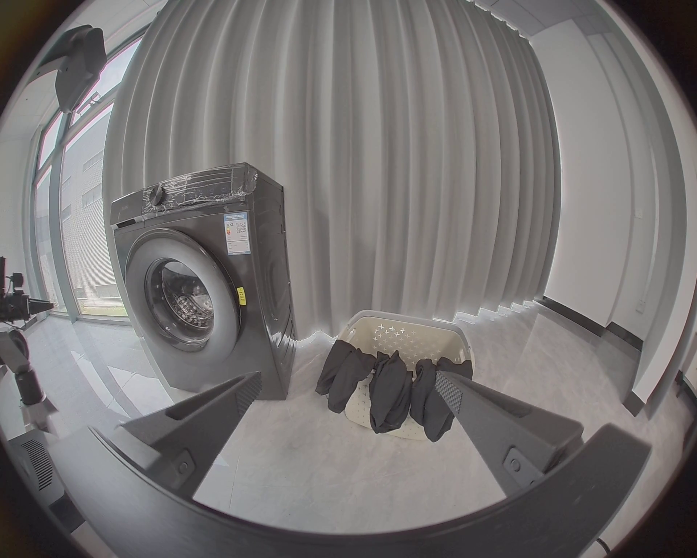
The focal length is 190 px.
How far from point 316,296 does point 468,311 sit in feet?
3.570

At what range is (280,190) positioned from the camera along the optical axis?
0.741 meters

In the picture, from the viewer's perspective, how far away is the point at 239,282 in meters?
0.486

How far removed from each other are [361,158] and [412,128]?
309 mm

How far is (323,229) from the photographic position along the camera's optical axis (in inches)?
35.40

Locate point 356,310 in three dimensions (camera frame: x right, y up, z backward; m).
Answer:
(0.047, -0.191, -1.125)

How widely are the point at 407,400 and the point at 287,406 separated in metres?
0.499

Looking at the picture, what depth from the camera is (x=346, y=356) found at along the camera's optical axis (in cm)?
45.0

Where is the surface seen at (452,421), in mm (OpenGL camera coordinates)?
(270, -372, -383)

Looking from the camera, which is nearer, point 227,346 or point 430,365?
point 430,365

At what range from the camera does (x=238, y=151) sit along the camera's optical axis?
29.38 inches

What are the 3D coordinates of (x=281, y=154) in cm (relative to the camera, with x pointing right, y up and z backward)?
(-31.2, 57.5, -74.7)

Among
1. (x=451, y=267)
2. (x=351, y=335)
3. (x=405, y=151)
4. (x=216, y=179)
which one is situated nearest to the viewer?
(x=216, y=179)

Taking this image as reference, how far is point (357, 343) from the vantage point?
0.669m

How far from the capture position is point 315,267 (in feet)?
3.296

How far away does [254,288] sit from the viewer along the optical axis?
1.633ft

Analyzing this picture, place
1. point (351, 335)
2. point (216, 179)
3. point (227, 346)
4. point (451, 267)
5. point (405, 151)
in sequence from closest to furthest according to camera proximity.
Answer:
point (216, 179)
point (227, 346)
point (351, 335)
point (405, 151)
point (451, 267)

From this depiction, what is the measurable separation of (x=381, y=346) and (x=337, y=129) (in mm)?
981

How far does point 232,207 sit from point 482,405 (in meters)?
0.560

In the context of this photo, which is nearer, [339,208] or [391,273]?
[339,208]

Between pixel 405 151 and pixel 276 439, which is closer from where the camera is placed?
pixel 276 439

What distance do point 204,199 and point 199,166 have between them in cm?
62.4

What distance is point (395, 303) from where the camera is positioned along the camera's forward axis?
43.30 inches
